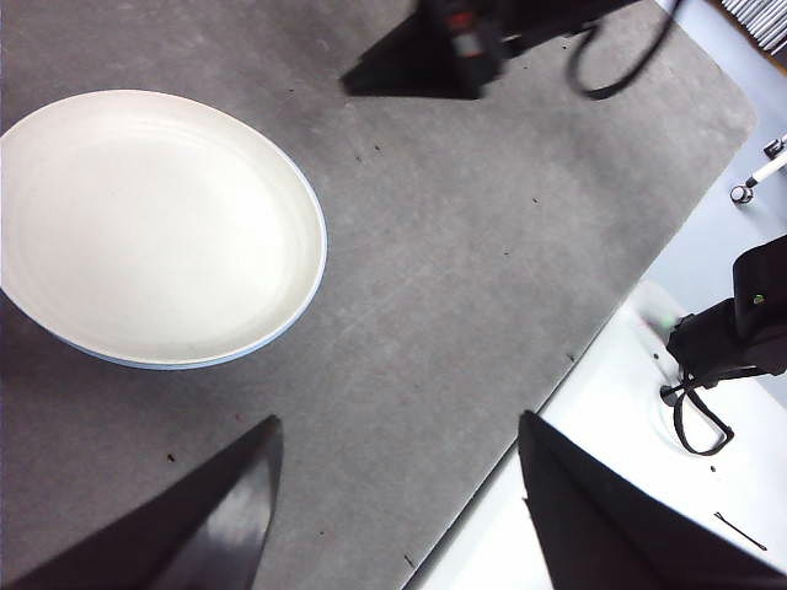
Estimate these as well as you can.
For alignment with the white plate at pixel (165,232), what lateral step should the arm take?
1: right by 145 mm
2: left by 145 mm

2: left by 145 mm

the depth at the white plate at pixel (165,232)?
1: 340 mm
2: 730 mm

1: 340 mm

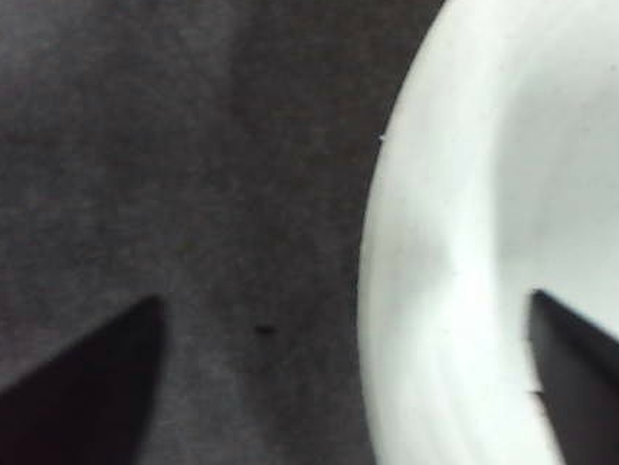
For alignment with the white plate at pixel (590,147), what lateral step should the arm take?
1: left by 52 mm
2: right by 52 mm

2: right by 52 mm

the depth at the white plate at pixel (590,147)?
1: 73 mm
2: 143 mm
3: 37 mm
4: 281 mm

2: 143 mm

